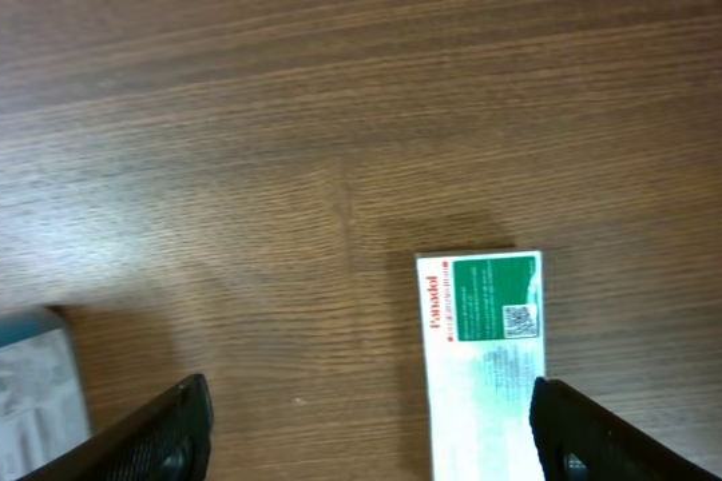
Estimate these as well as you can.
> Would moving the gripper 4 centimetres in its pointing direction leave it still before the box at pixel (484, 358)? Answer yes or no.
yes
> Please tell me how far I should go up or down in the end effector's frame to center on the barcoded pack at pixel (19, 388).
down: 5.9 centimetres
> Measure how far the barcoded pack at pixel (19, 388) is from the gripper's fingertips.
17.3 centimetres
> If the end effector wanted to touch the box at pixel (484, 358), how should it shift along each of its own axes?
right: 4.3 centimetres, down: 5.1 centimetres and forward: 7.4 centimetres
